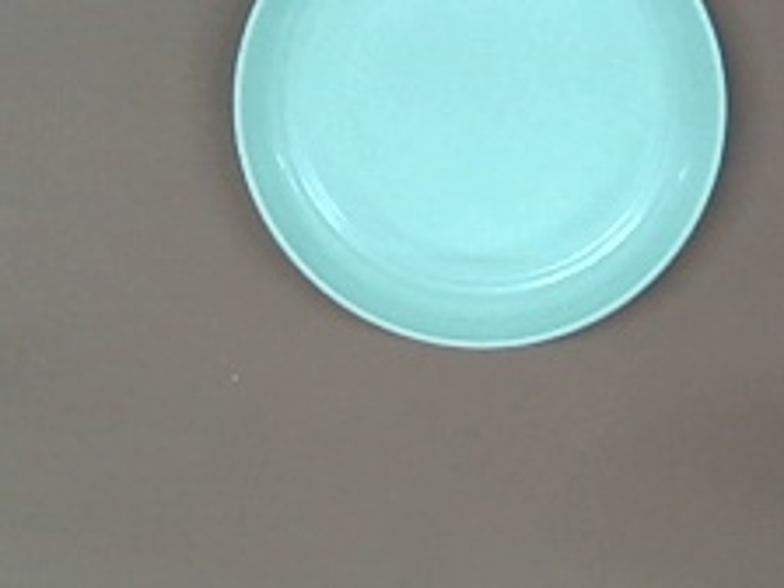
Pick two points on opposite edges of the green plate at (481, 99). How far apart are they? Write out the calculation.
Actual span: about 20.1 cm
Edges: (232, 105), (729, 105)
Apparent span = 729 - 232 = 497 px
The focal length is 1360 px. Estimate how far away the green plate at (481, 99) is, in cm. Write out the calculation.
Distance = focal length * actual span / apparent span = 1360 * 20.1 / 497 = 55.0 cm
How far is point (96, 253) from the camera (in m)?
0.59
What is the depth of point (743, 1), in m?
0.56
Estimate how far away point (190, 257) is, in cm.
59.2
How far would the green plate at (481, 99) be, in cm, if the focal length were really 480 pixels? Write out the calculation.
Distance = focal length * actual span / apparent span = 480 * 20.1 / 497 = 19.4 cm
